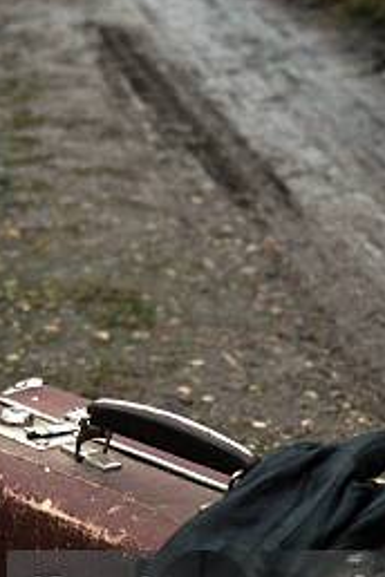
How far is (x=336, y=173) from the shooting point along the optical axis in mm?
7471

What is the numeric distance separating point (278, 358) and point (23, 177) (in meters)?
2.82

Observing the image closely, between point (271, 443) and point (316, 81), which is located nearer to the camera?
point (271, 443)

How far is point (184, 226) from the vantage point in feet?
20.9

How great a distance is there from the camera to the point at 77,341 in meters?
5.00

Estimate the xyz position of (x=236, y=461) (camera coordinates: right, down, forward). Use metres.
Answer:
(0.08, 0.31, 2.22)

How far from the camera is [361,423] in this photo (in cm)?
431

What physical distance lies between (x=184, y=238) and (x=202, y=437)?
13.1 feet

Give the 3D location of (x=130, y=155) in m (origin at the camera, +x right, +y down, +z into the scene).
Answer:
(-0.38, -0.81, 7.66)

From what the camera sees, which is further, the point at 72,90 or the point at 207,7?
the point at 207,7

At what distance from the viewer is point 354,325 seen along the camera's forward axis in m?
5.19

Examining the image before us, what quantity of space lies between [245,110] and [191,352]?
14.2 ft

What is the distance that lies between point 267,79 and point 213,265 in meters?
4.40

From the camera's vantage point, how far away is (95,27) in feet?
39.9

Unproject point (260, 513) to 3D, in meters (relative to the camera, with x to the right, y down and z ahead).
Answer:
(0.11, 0.36, 1.99)

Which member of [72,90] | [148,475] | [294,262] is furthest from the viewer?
[72,90]

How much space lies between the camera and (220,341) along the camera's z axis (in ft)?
16.4

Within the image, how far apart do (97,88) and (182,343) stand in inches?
191

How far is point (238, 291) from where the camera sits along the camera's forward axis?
18.2ft

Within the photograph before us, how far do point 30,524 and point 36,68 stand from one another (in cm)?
841

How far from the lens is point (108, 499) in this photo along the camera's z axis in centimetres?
215

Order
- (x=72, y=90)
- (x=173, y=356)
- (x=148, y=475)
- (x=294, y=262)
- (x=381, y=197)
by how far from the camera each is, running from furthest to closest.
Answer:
(x=72, y=90) > (x=381, y=197) > (x=294, y=262) > (x=173, y=356) > (x=148, y=475)
